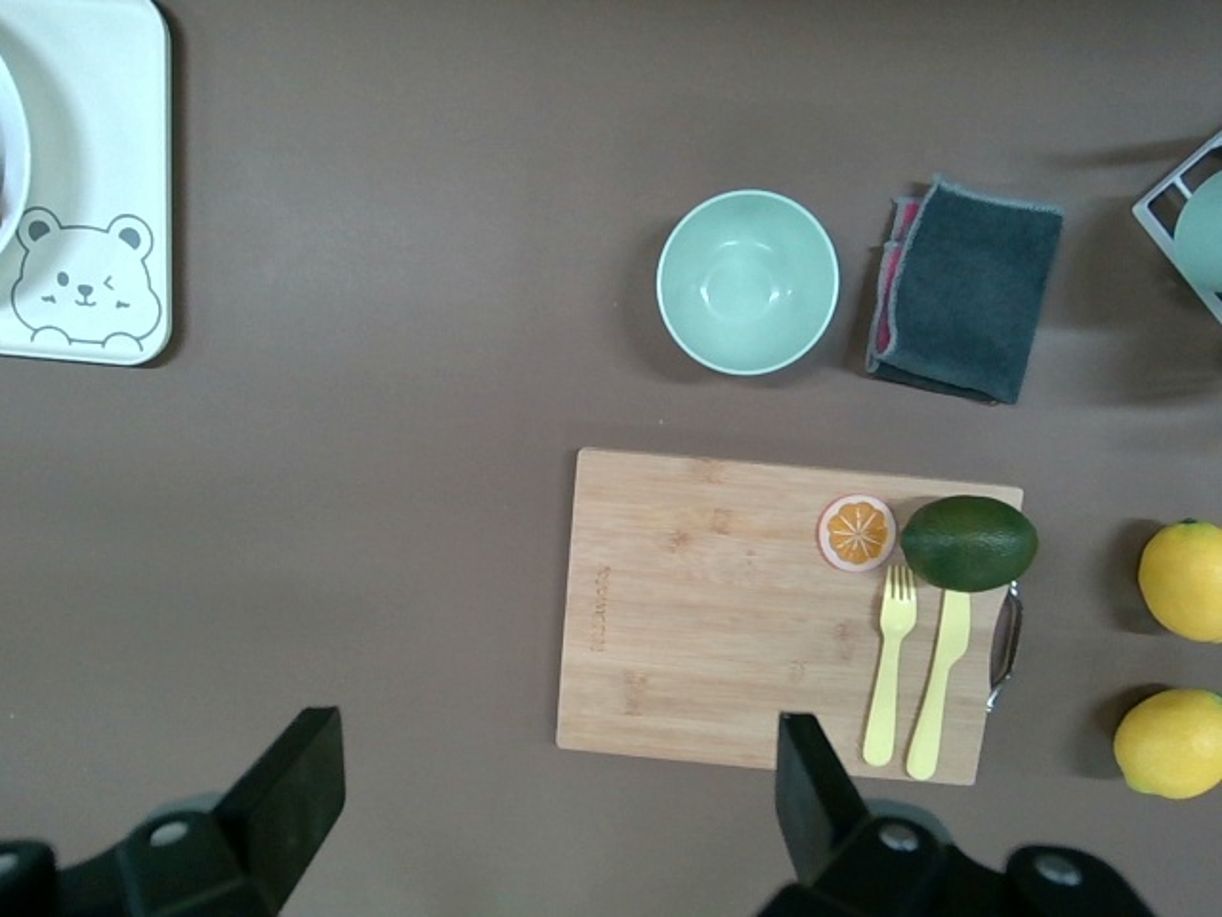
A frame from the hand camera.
1. Am I right that the blue bowl @ (749,276) is wider than 23 centimetres?
No.
2. Quick check: width of the orange slice @ (860,524)? A rough figure will do. Reply in plain English.
The orange slice @ (860,524) has a width of 6 centimetres.
3. Depth to the blue bowl @ (749,276), please. A rough figure will do. Reply in plain English.
From the viewpoint of this photo, the blue bowl @ (749,276) is 53 centimetres away.
